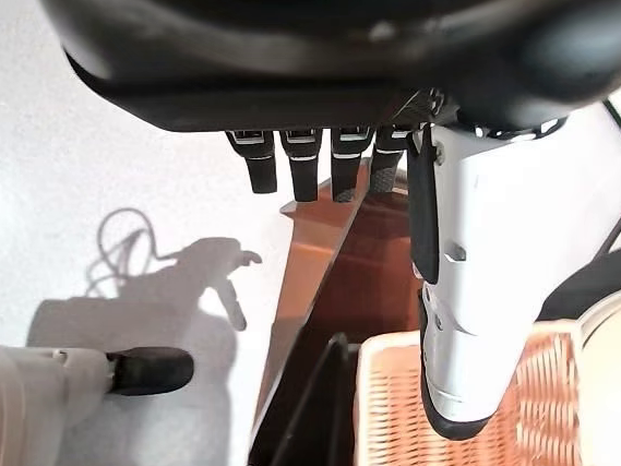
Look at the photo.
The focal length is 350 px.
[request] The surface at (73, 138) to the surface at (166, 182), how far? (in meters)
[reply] roughly 0.162 m
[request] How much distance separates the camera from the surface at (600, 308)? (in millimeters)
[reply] roughly 393 mm
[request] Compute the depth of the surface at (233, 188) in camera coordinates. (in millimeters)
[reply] roughly 667 mm
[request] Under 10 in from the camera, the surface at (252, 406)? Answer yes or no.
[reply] no
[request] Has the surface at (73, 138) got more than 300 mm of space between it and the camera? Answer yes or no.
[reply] yes
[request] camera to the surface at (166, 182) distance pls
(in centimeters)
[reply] roughly 62.9 cm
